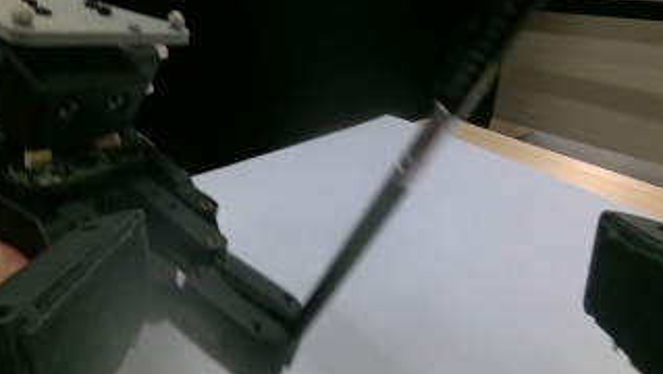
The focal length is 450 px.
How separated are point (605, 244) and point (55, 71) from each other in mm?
160

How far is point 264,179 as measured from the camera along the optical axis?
0.48 m

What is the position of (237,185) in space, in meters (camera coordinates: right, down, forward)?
(-0.098, -0.001, 0.473)

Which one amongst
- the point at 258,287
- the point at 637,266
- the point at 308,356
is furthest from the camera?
the point at 308,356

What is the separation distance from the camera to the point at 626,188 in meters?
0.47

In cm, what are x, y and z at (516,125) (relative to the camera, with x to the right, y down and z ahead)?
(69.3, -22.9, 170.3)

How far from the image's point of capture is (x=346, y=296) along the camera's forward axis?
0.32m

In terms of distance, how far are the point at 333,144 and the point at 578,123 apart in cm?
125.6

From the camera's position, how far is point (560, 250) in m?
0.35

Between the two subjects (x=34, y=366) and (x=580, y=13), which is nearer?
(x=34, y=366)

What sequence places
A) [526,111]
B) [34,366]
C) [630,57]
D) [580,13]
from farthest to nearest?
[526,111], [630,57], [580,13], [34,366]

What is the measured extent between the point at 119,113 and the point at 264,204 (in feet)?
0.88

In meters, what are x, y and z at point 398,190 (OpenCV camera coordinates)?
(0.016, 0.001, 0.109)

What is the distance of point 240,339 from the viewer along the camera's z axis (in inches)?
5.42

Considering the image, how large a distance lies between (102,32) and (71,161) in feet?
0.17

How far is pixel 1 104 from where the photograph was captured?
0.15 meters

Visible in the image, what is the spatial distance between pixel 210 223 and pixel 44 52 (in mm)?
81

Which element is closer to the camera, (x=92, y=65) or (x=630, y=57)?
(x=92, y=65)

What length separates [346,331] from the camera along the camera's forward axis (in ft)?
0.95

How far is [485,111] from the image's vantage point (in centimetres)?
136.8

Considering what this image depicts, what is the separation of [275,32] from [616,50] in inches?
40.72

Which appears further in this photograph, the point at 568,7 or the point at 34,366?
the point at 568,7

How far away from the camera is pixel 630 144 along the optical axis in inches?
54.74
